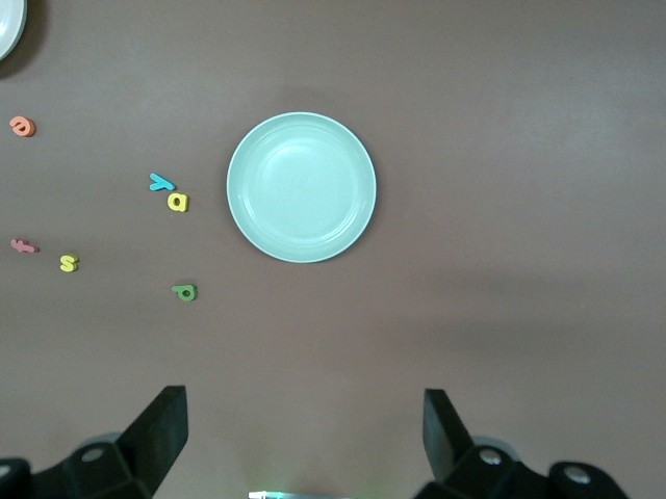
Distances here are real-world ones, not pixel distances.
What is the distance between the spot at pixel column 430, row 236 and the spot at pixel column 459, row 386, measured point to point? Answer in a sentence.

The spot at pixel column 459, row 386 lies at a distance from the spot at pixel column 430, row 236 of about 9.5 inches.

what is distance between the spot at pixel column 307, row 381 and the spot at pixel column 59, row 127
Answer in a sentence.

The straight-line distance between the spot at pixel column 307, row 381 and the spot at pixel column 59, row 127 is 19.9 inches.

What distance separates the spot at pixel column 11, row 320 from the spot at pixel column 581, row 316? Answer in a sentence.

The vector from the spot at pixel column 11, row 320 to the spot at pixel column 581, row 316 has a length of 33.8 inches.

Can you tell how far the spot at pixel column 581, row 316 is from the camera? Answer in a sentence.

The z-distance from the camera to the spot at pixel column 581, row 316 is 23.2 inches.

